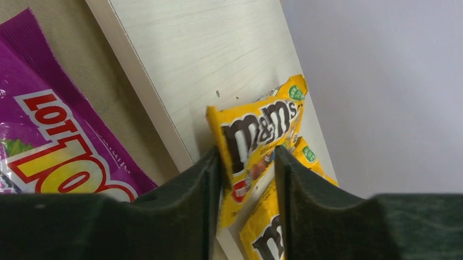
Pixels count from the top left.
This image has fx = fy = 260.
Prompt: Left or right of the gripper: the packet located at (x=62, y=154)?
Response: left

